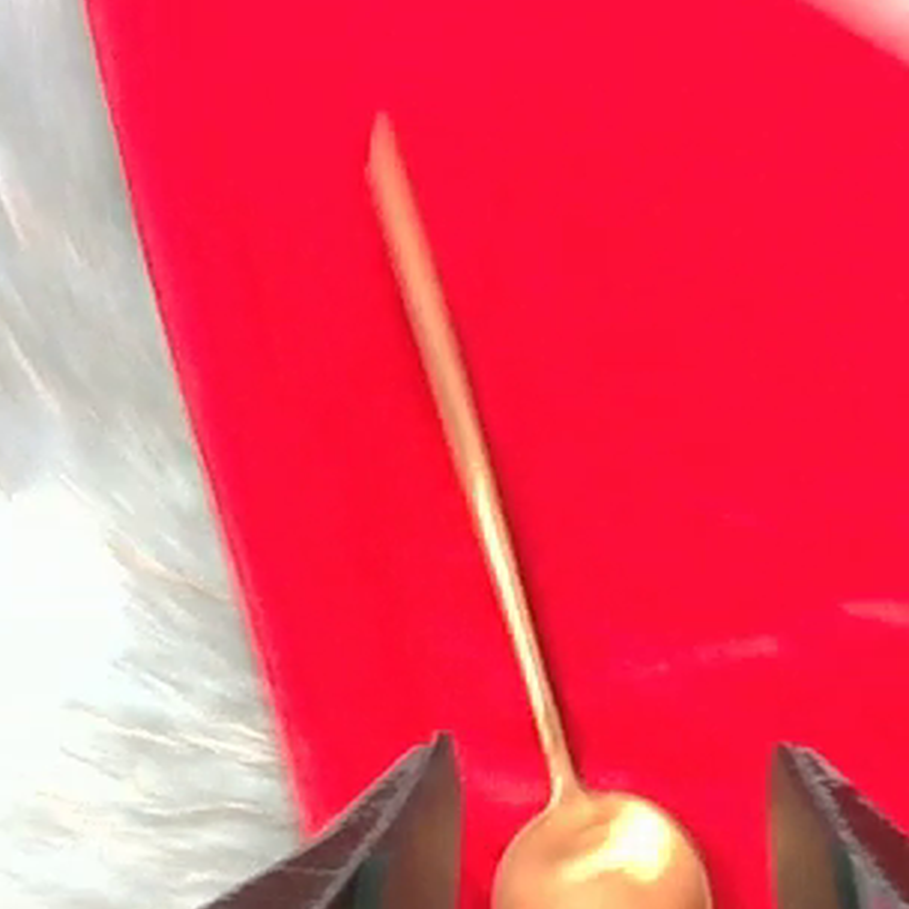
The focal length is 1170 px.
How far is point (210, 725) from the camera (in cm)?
26.3
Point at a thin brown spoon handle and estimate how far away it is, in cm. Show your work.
Location: (390, 189)
Endpoints: (373, 128), (570, 790)
Span in the image = sqrt((570 - 373)**2 + (790 - 128)**2) = 691 px
Physical span ~ 16.1 cm
Distance = focal length * physical span / span in the image = 1170 * 16.1 / 691 = 27.3 cm
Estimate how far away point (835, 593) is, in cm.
28.8
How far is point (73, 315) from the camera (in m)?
0.26
